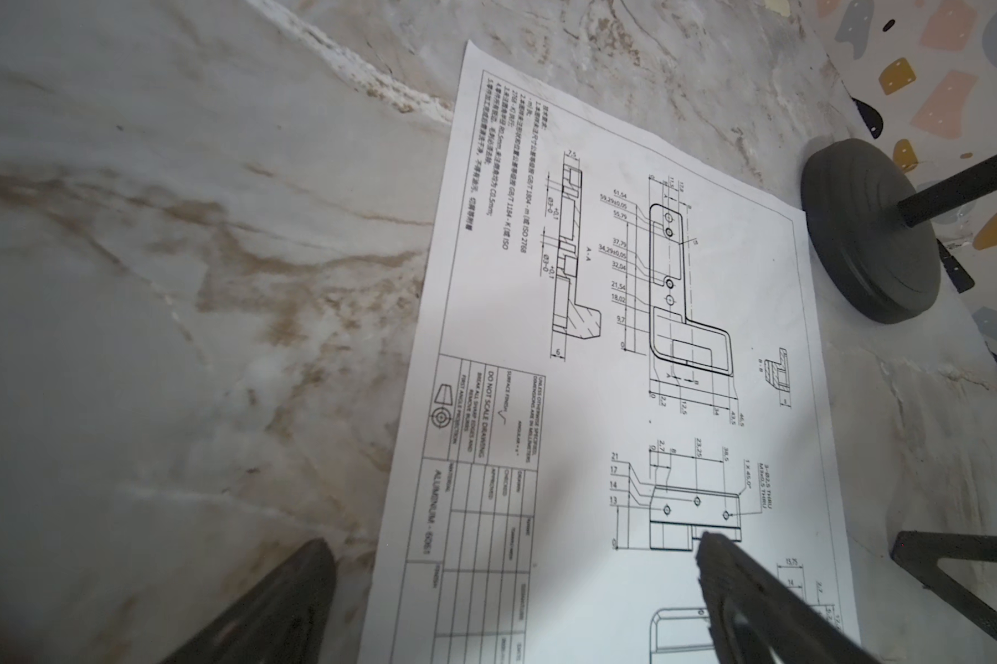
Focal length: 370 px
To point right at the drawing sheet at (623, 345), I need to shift 2 inches right and 1 inch up.
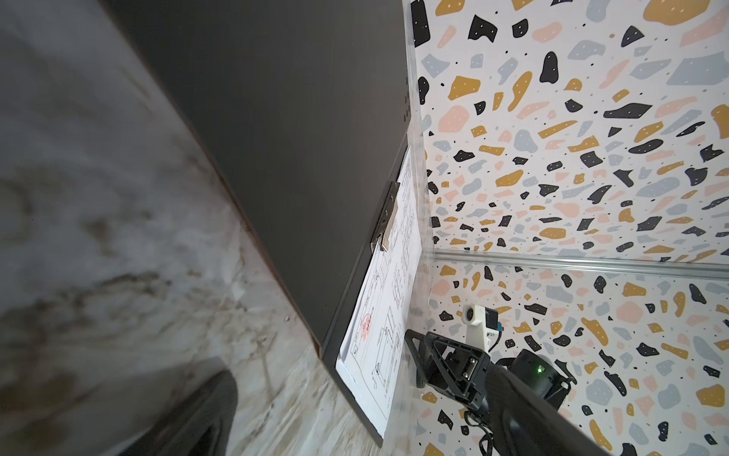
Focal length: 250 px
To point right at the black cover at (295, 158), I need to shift 1 inch left and 3 inches up.
